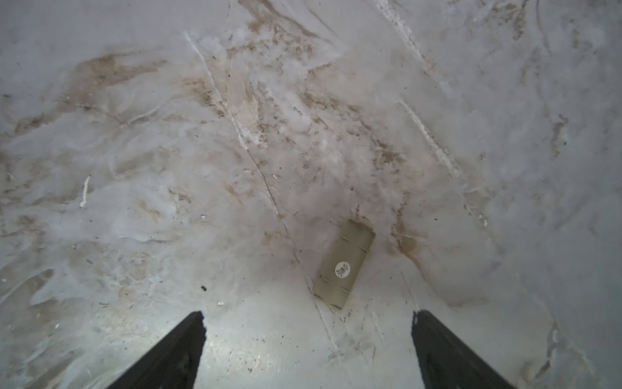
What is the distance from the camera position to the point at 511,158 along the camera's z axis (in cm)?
17.6

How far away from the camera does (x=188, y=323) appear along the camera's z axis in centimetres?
8.4

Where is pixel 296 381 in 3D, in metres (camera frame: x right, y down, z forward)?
(-0.010, 0.114, 0.148)

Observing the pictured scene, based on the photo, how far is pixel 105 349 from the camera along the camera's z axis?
0.14 m

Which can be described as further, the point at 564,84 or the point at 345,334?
the point at 564,84

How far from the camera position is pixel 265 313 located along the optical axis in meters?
0.15

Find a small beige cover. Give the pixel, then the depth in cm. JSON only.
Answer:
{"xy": [344, 263], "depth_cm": 15.6}

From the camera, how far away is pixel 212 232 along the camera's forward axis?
148mm

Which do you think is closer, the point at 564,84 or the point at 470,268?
the point at 470,268

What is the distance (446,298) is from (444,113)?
0.13 meters

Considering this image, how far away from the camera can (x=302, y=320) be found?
0.15 meters

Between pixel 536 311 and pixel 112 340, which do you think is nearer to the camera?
pixel 112 340

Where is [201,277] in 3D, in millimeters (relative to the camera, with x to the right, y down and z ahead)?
(-71, 50, 146)

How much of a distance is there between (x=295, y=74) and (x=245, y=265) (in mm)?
129

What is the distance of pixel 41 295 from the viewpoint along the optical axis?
0.14m

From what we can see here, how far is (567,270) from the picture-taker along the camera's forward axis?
6.87 inches

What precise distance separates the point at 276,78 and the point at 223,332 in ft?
0.54

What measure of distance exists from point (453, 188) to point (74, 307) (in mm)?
261
